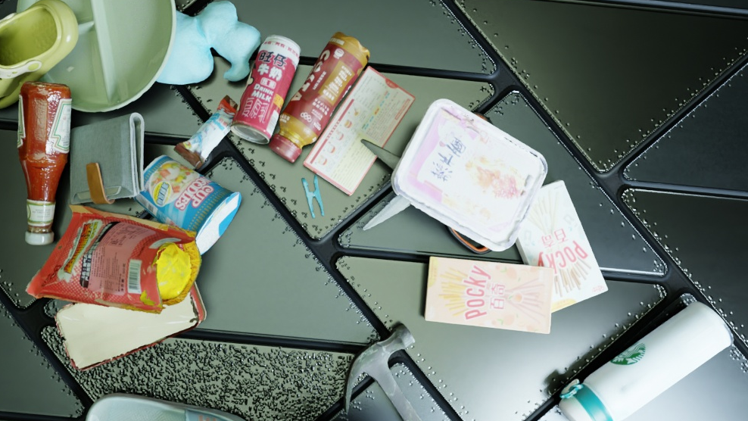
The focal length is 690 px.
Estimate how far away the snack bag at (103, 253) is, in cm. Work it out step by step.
Endpoints: (51, 253), (198, 272)
Real size: about 18.0 cm
Size in pixels = sqrt((198 - 51)^2 + (272 - 253)^2) = 148 px
Depth = focal length * real size / size in pixels = 690 * 18.0 / 148 = 83.9 cm
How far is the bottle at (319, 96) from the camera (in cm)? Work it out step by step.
Endpoints: (356, 39), (279, 156)
Real size: about 18.2 cm
Size in pixels = sqrt((356 - 279)^2 + (156 - 39)^2) = 140 px
Depth = focal length * real size / size in pixels = 690 * 18.2 / 140 = 89.7 cm
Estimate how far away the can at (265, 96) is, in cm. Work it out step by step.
Endpoints: (285, 37), (248, 141)
Real size: about 14.3 cm
Size in pixels = sqrt((285 - 248)^2 + (141 - 37)^2) = 110 px
Depth = focal length * real size / size in pixels = 690 * 14.3 / 110 = 89.7 cm
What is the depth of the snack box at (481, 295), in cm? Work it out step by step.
Endpoints: (426, 288), (551, 301)
Real size: about 16.2 cm
Size in pixels = sqrt((551 - 426)^2 + (301 - 288)^2) = 126 px
Depth = focal length * real size / size in pixels = 690 * 16.2 / 126 = 88.7 cm
